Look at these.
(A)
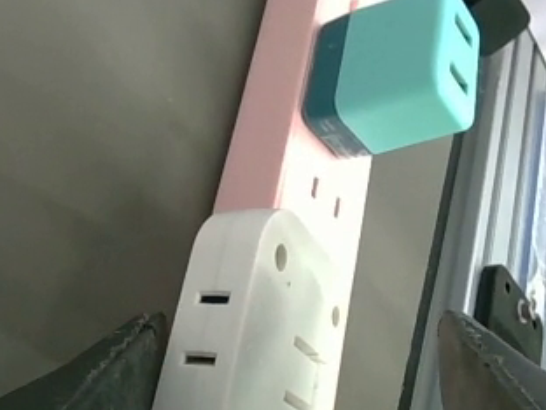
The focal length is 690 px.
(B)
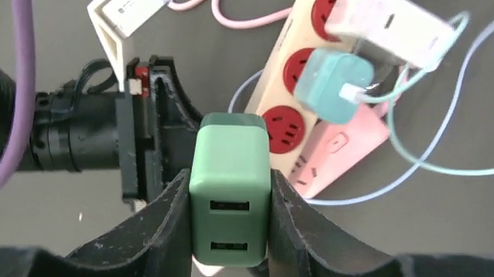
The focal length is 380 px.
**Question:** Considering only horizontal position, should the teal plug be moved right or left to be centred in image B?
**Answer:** left

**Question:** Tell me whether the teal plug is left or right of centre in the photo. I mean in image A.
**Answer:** right

